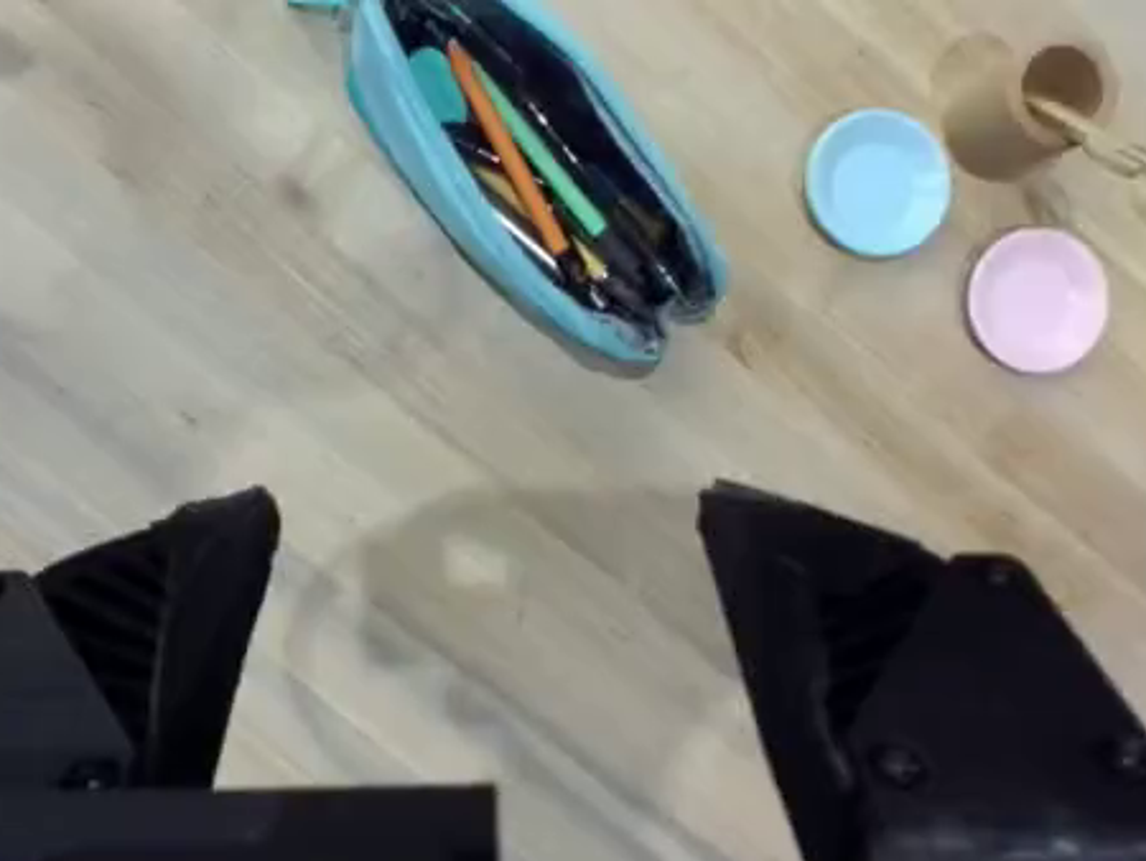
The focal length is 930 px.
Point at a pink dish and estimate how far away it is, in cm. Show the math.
Position in the image: (1040, 291)
Edge pixels: (1039, 227), (1039, 373)
Size in pixels = 373 - 227 = 146 px
True size ~ 8.0 cm
Depth = focal length * true size / size in pixels = 930 * 8.0 / 146 = 51.0 cm
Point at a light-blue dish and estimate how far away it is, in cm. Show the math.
Position in the image: (874, 166)
Edge pixels: (878, 110), (878, 256)
Size in pixels = 256 - 110 = 146 px
True size ~ 7.9 cm
Depth = focal length * true size / size in pixels = 930 * 7.9 / 146 = 50.3 cm
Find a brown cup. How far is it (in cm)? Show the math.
Position in the image: (999, 141)
Edge pixels: (998, 55), (1057, 153)
Size in pixels = sqrt((1057 - 998)**2 + (153 - 55)**2) = 114 px
True size ~ 5.9 cm
Depth = focal length * true size / size in pixels = 930 * 5.9 / 114 = 48.1 cm
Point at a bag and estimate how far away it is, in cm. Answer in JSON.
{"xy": [632, 276], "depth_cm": 47.1}
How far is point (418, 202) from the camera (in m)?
0.494
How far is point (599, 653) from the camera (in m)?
0.504
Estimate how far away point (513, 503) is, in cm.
50.1
